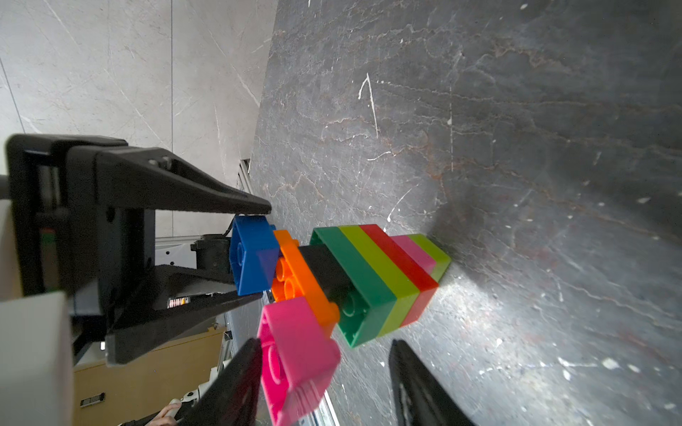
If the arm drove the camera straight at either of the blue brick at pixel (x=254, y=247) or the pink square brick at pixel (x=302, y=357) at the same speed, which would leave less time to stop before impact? the pink square brick
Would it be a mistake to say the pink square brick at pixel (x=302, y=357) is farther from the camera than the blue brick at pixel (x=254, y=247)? yes
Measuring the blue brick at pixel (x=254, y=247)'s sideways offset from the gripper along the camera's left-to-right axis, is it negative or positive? negative
